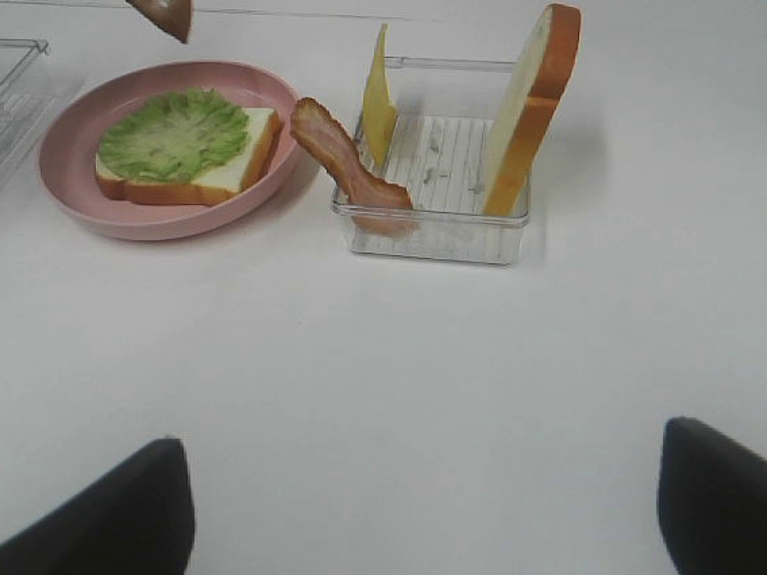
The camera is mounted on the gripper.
which way does the bacon strip located at <316, 131> need to move to get to the slice located at <544, 64>? left or right?
right
Quick one: down or up in the image to get the gripper lined up with the bacon strip located at <316, 131>?
up
Should the gripper go up or down in the frame to approach the slice located at <544, 64>?
up
